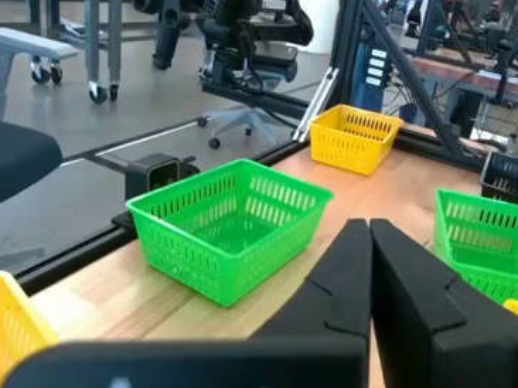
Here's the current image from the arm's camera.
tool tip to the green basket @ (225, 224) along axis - 0.32m.
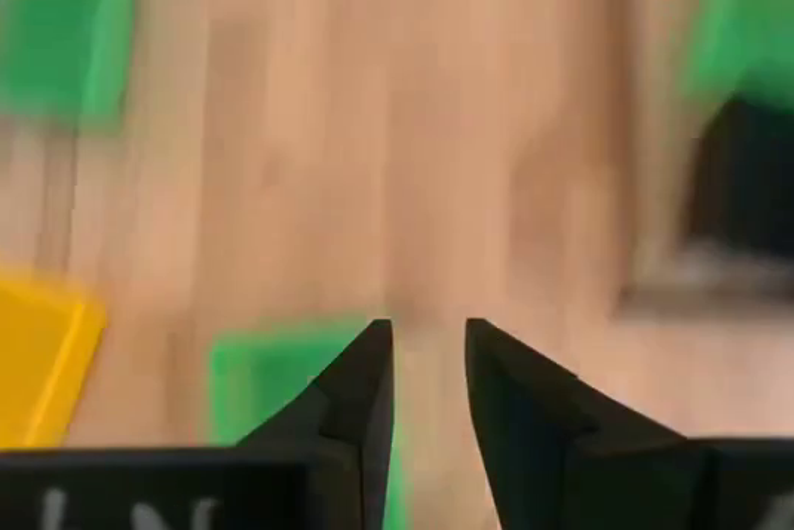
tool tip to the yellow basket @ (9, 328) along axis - 0.20m.
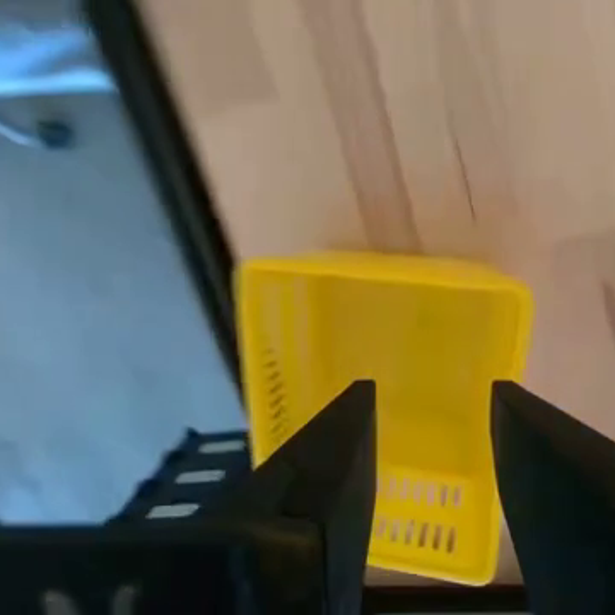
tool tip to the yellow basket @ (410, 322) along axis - 0.17m.
